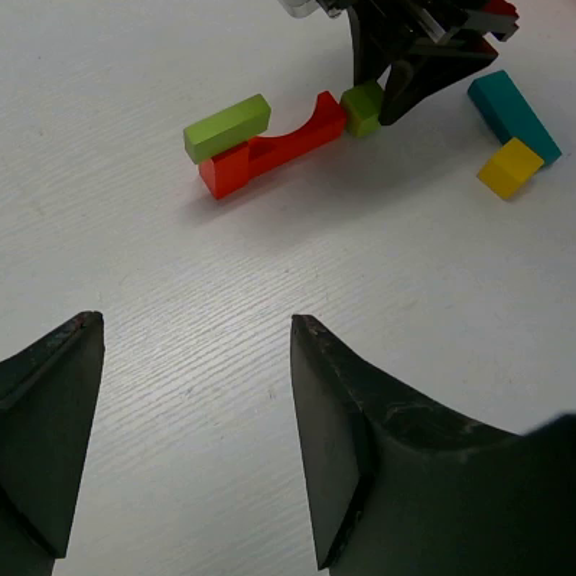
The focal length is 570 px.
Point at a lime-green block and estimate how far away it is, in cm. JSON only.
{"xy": [223, 130], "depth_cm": 31.7}
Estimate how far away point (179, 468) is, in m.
0.324
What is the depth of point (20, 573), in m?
0.090
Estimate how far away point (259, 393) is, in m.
0.338
